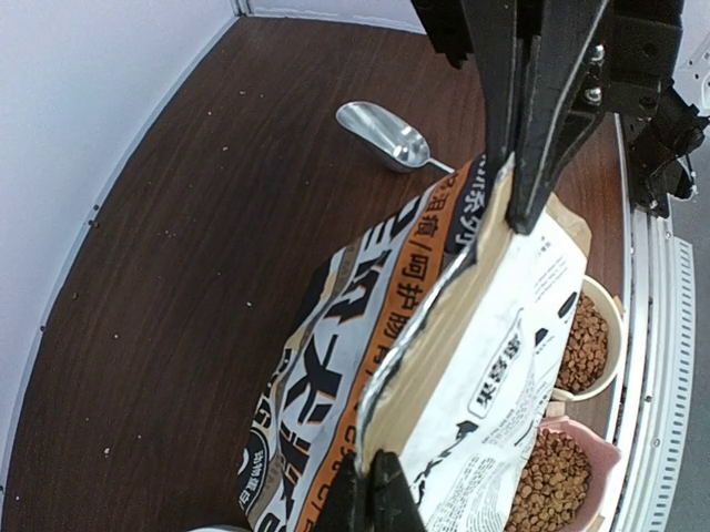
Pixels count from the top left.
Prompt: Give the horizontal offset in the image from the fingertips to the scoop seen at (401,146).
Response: right by 0.036 meters

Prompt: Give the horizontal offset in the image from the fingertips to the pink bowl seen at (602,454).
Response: right by 0.213 meters

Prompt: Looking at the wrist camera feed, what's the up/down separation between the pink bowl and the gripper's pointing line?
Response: down by 0.168 meters

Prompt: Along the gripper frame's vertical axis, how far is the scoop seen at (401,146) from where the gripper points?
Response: up by 0.055 meters

